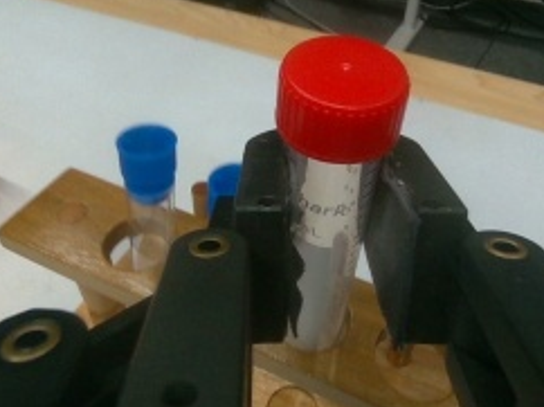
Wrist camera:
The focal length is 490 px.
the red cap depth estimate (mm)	65
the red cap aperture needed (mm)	17
